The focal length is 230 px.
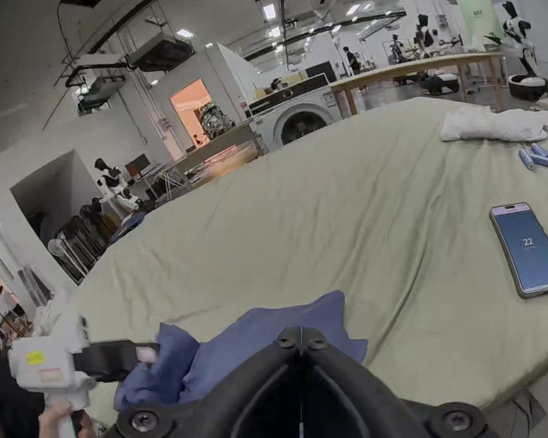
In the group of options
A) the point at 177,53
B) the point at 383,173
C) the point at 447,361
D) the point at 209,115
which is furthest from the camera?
the point at 177,53

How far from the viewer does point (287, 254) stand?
0.395m

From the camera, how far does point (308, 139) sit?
995 mm

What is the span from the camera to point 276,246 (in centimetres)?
42.8

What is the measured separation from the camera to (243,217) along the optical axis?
0.601 metres

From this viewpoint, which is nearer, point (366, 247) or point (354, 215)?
point (366, 247)

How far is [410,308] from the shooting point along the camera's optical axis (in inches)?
8.35

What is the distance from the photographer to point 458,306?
0.587 feet

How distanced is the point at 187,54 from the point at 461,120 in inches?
275.04

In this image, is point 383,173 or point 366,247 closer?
point 366,247

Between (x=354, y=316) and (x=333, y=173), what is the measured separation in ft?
1.336

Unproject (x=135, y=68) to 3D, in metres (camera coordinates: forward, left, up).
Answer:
(4.520, 3.836, 4.036)

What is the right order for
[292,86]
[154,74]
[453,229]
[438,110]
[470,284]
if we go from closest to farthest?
1. [470,284]
2. [453,229]
3. [438,110]
4. [292,86]
5. [154,74]

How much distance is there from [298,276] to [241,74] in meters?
7.611

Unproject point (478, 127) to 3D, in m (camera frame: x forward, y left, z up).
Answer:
(0.363, -0.484, 0.234)

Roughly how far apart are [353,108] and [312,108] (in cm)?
32.5

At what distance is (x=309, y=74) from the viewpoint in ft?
22.452

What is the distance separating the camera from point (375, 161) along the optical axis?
51.7 cm

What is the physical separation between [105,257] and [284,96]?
1505 millimetres

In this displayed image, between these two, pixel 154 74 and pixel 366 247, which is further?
pixel 154 74

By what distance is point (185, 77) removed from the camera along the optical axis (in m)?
5.502

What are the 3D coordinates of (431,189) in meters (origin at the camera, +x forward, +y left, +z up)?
(0.340, -0.280, 0.056)

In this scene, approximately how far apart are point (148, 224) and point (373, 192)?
1084 mm
